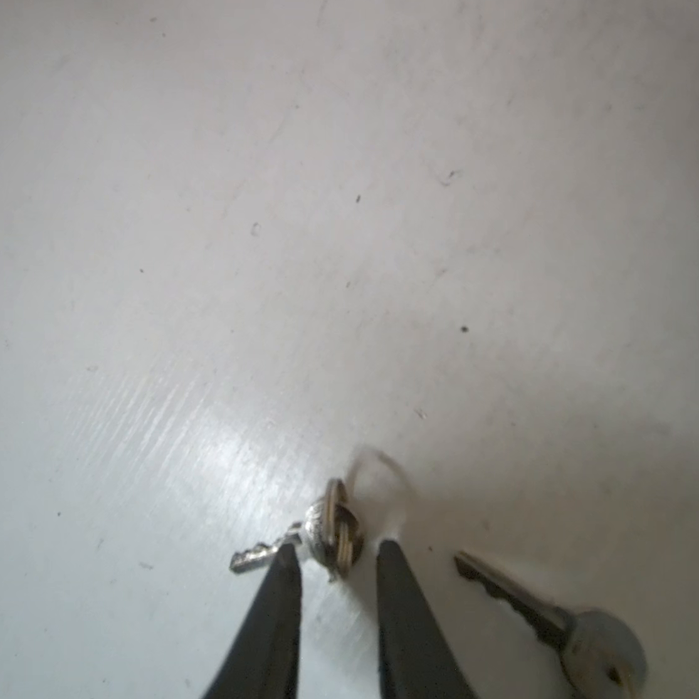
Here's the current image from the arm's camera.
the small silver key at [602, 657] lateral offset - 2.2 in to the right
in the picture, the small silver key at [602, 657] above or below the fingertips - below
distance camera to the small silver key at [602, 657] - 3.5 in
